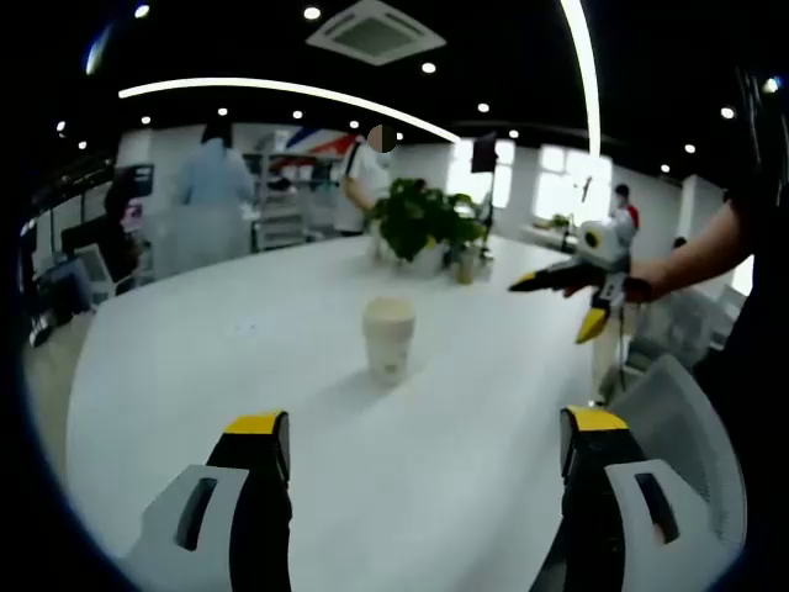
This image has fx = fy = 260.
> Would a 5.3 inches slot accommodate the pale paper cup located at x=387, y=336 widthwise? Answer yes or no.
yes
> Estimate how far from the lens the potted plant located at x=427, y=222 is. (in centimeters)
About 72.5 centimeters.
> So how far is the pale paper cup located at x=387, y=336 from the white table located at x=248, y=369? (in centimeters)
About 24.0 centimeters.
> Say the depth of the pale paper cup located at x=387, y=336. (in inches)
12.9 inches.
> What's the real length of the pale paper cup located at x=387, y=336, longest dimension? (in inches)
It's 4.9 inches long.
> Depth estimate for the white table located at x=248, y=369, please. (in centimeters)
It's roughly 34.3 centimeters from the lens.
